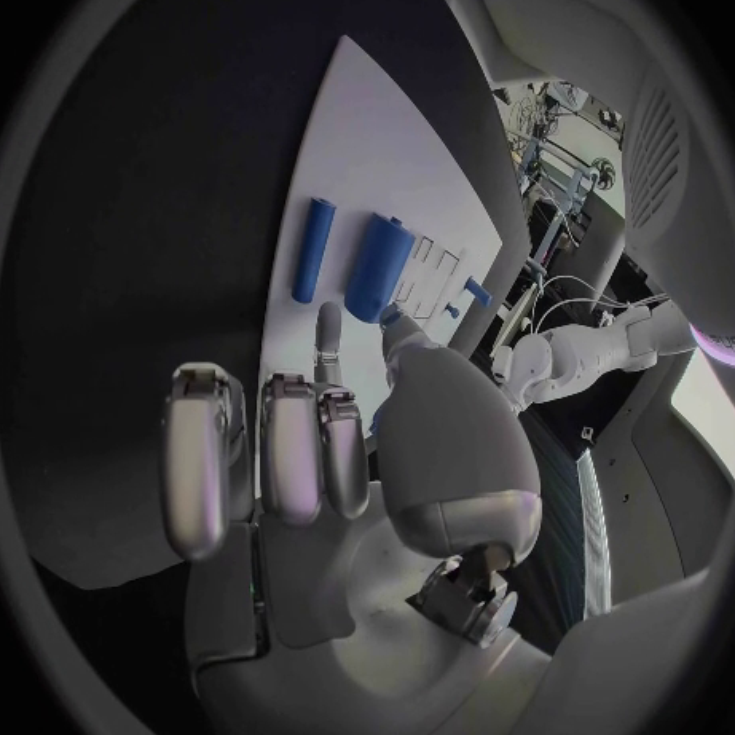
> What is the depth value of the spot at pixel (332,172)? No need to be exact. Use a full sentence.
The distance between the lens and the spot at pixel (332,172) is 4 in.
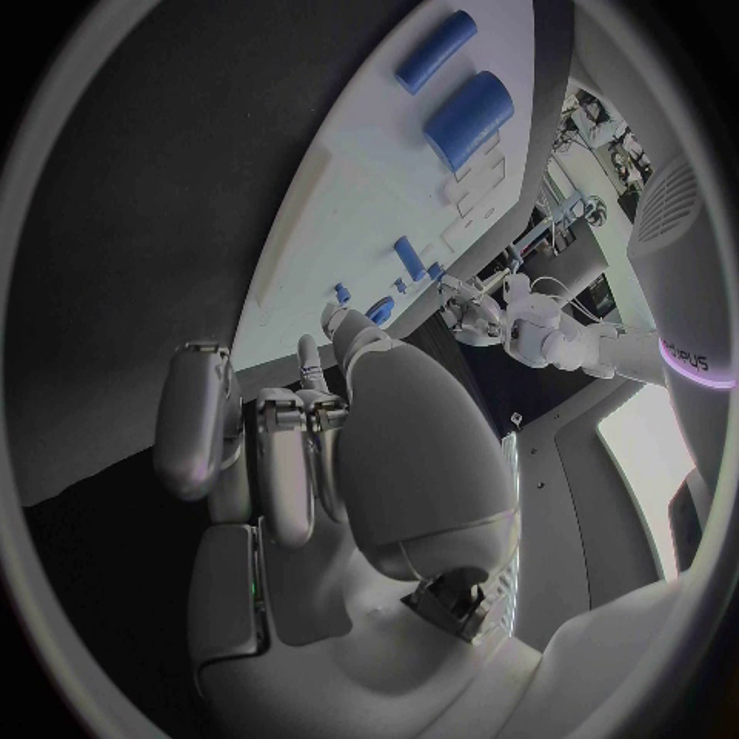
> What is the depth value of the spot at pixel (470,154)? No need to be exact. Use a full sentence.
The distance between the lens and the spot at pixel (470,154) is 4 in.
